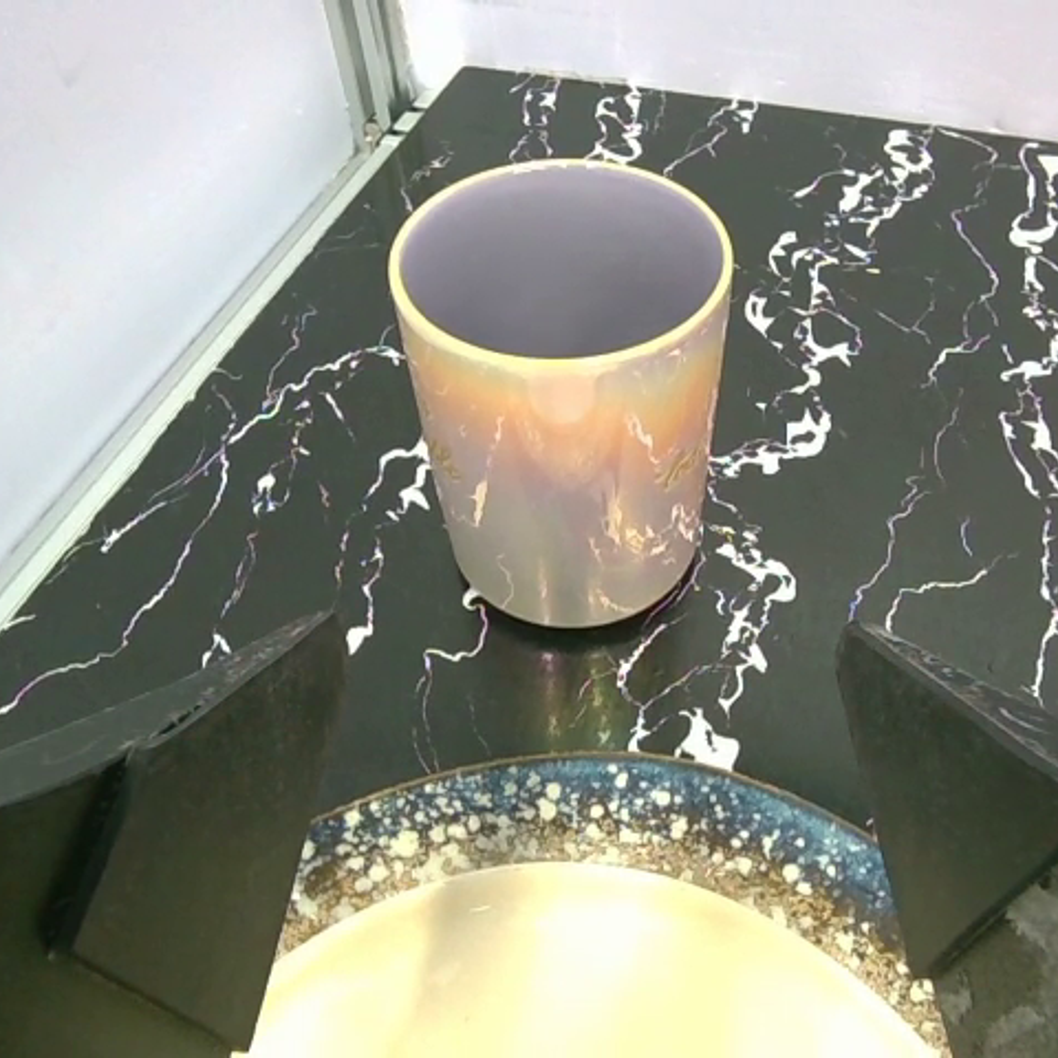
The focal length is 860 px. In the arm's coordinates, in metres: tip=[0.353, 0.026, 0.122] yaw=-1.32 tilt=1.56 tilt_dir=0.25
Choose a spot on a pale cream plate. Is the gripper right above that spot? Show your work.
Pale cream plate: pixel (580, 959)
Where the gripper would land: (600, 850)
Gap right in the image ≈ -0.005 m
Gap up in the image ≈ -0.026 m
Image right, in the arm's axes = (cos(yaw), sin(yaw)) = (cos(-1.32), sin(-1.32)) = (0.248, -0.969)
Image up, in the arm's axes = (-sin(yaw), cos(yaw)) = (0.969, 0.248)
Move = gap right × image right + gap up × image up = -0.005 × (0.248, -0.969) + (-0.026) × (0.969, 0.248) = (-0.026, -0.002) m
New position = tip + move = (0.353, 0.026) + (-0.026, -0.002) = (0.327, 0.024) m
Length of the move = √((-0.026)² + (-0.002)²) = 0.026 m
Lined up (within 0.02 m)? 0.026 ≥ 0.02, so no
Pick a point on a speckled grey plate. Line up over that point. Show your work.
Speckled grey plate: pixel (697, 825)
Where the gripper would land: (600, 850)
Gap right in the image ≈ 0.025 m
Gap up in the image ≈ 0.006 m
Image right, in the arm's axes = (cos(yaw), sin(yaw)) = (cos(-1.32), sin(-1.32)) = (0.248, -0.969)
Image up, in the arm's axes = (-sin(yaw), cos(yaw)) = (0.969, 0.248)
Move = gap right × image right + gap up × image up = 0.025 × (0.248, -0.969) + 0.006 × (0.969, 0.248) = (0.012, -0.023) m
New position = tip + move = (0.353, 0.026) + (0.012, -0.023) = (0.365, 0.003) m
Length of the move = √(0.012² + (-0.023)²) = 0.026 m
Lined up to begin with (within 0.02 m)? 0.026 ≥ 0.02, so no
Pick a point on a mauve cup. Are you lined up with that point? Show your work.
Mauve cup: pixel (560, 287)
Where the gripper would land: (600, 850)
Gap right in the image ≈ -0.013 m
Gap up in the image ≈ 0.143 m
Image right, in the arm's axes = (cos(yaw), sin(yaw)) = (cos(-1.32), sin(-1.32)) = (0.248, -0.969)
Image up, in the arm's axes = (-sin(yaw), cos(yaw)) = (0.969, 0.248)
Move = gap right × image right + gap up × image up = -0.013 × (0.248, -0.969) + 0.143 × (0.969, 0.248) = (0.135, 0.048) m
New position = tip + move = (0.353, 0.026) + (0.135, 0.048) = (0.488, 0.074) m
Length of the move = √(0.135² + 0.048²) = 0.143 m
Lined up (within 0.02 m)? 0.143 ≥ 0.02, so no
